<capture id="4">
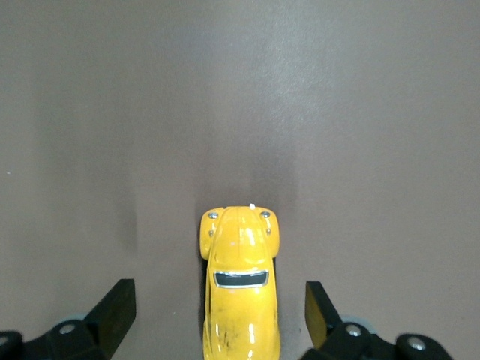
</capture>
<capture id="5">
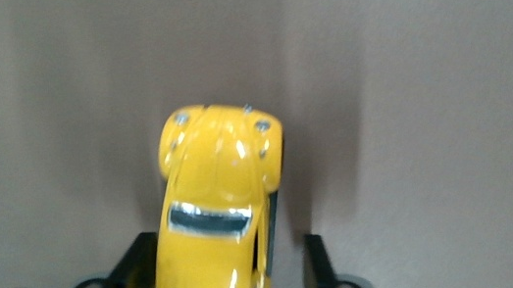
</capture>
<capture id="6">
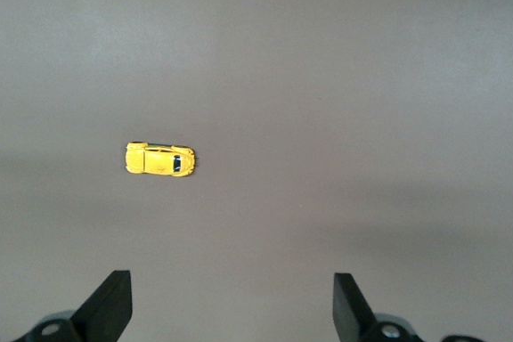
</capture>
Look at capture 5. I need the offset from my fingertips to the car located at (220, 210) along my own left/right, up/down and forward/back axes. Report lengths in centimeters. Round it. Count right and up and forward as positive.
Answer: [0, 3, -3]
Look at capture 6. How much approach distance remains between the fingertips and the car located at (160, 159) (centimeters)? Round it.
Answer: 35
